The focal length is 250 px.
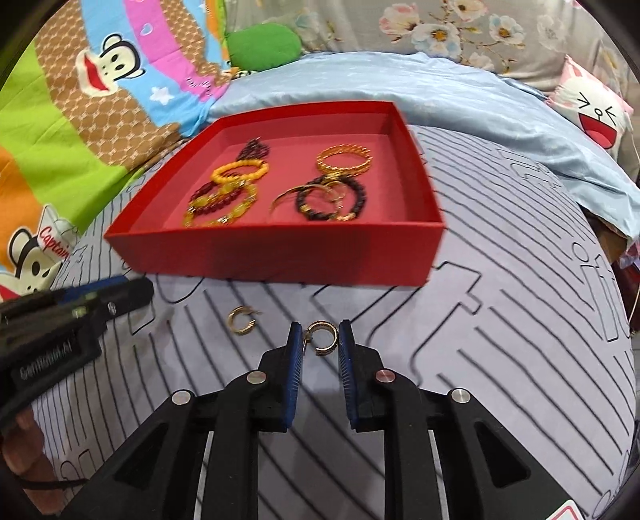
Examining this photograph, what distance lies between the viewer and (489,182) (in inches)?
8.07

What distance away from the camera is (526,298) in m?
0.125

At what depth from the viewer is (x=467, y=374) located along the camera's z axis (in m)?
0.107

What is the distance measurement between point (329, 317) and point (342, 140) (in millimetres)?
235

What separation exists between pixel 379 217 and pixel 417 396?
0.142m

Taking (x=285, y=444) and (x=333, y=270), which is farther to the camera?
(x=333, y=270)

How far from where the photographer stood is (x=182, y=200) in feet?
0.786

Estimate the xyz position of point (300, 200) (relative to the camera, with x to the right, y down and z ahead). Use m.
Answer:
(-0.017, -0.057, 0.198)

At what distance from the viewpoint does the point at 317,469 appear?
9.0cm

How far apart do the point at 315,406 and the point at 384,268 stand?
0.080 m

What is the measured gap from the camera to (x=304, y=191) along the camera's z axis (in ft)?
0.678

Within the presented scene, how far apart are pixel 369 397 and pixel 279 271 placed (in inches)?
3.65

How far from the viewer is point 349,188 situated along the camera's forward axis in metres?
0.210

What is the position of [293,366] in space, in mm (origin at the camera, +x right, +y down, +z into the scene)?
(-11, 36, 87)

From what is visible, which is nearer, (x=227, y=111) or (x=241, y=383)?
(x=241, y=383)

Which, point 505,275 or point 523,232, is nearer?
point 505,275

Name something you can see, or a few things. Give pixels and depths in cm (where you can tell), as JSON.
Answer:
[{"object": "earring", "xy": [321, 338], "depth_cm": 13.3}, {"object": "bracelets", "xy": [331, 192]}, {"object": "sheet", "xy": [499, 320], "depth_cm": 12.1}, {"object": "box", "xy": [279, 251], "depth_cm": 13.0}]

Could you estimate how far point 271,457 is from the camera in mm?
95
